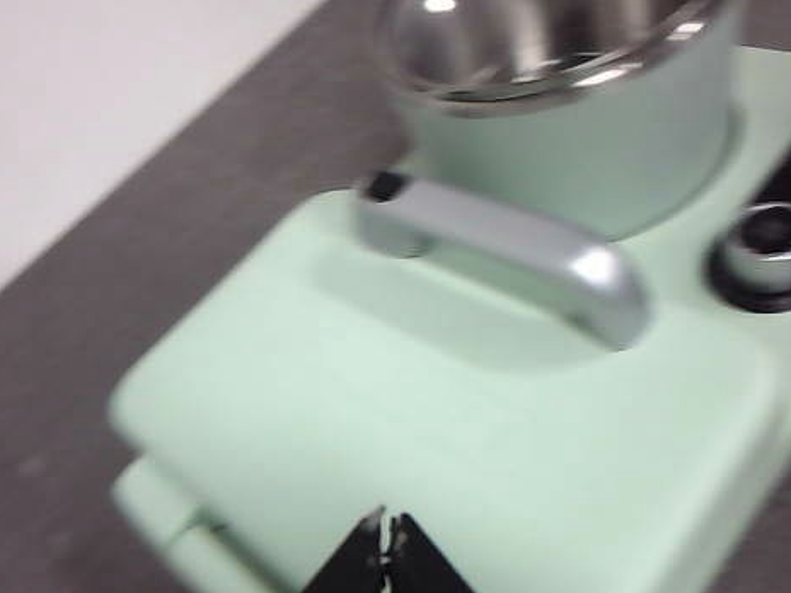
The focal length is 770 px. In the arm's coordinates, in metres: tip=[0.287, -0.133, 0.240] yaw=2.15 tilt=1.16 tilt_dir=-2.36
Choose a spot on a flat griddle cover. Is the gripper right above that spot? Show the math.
Flat griddle cover: at (476, 425)
Where the gripper would land: below the image
Error right in the image ≈ -0.019 m
Error up in the image ≈ 0.117 m
Image right, in the arm's axes = (cos(yaw), sin(yaw)) = (cos(2.15), sin(2.15)) = (-0.547, 0.837)
Image up, in the arm's axes = (-sin(yaw), cos(yaw)) = (-0.837, -0.547)
Move = error right · image right + error up · image up = -0.019 · (-0.547, 0.837) + 0.117 · (-0.837, -0.547) = (-0.088, -0.080) m
Target = tip + move = (0.287, -0.133) + (-0.088, -0.080) = (0.199, -0.213) m
Distance to move = √((-0.088)² + (-0.080)²) = 0.119 m
Lined up (within 0.02 m)? 0.119 ≥ 0.02, so no
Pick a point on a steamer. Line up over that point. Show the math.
Steamer: at (578, 108)
Where the gripper would land: below the image
Error right in the image ≈ 0.049 m
Error up in the image ≈ 0.215 m
Image right, in the arm's axes = (cos(yaw), sin(yaw)) = (cos(2.15), sin(2.15)) = (-0.547, 0.837)
Image up, in the arm's axes = (-sin(yaw), cos(yaw)) = (-0.837, -0.547)
Move = error right · image right + error up · image up = 0.049 · (-0.547, 0.837) + 0.215 · (-0.837, -0.547) = (-0.207, -0.077) m
Target = tip + move = (0.287, -0.133) + (-0.207, -0.077) = (0.080, -0.210) m
Distance to move = √((-0.207)² + (-0.077)²) = 0.221 m
Already lined up (within 0.02 m)? 0.221 ≥ 0.02, so no
